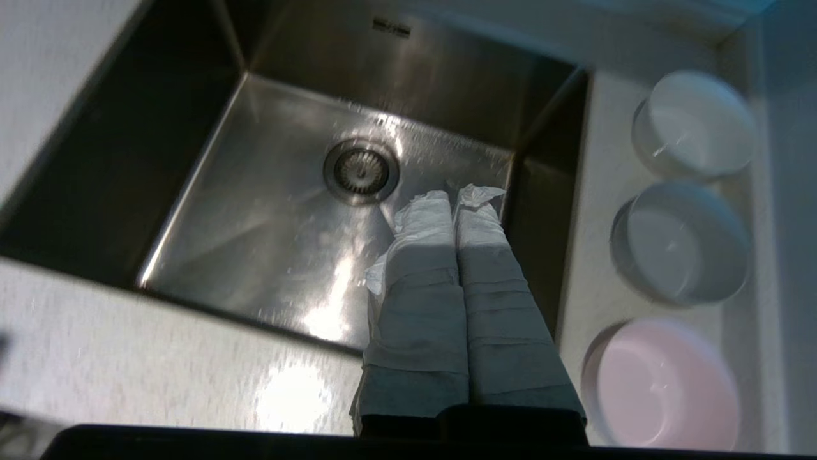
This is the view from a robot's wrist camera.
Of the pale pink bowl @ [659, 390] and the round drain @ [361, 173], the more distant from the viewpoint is the round drain.
